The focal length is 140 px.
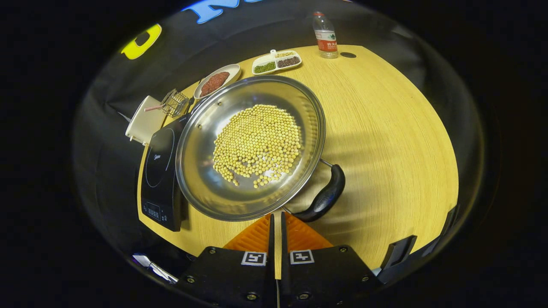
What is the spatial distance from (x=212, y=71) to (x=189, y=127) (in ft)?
1.523

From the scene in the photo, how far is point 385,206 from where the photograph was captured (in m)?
0.153

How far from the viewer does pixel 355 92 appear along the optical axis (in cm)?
23.6

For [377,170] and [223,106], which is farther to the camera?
[223,106]

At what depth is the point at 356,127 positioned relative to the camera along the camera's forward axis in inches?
8.47

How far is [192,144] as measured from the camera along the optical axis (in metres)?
0.242

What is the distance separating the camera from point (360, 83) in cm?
23.9

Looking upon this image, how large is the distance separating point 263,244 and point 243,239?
1.7 cm

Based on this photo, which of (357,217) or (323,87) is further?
(323,87)

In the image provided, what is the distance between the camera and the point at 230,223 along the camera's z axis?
221 millimetres

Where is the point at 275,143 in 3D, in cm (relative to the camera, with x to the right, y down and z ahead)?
(0.0, -2.7, 22.4)

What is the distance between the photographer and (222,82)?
38.8 centimetres

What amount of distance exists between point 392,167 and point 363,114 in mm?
127

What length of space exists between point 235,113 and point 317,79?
22.3 centimetres

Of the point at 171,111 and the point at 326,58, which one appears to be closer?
the point at 326,58

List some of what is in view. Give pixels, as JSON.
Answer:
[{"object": "black loop handle", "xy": [324, 197]}, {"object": "black glass induction cooktop", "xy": [161, 179]}]

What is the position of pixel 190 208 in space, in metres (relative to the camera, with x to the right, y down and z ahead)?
(-0.200, 0.139, 0.261)

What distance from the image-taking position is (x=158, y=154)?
30.1 centimetres
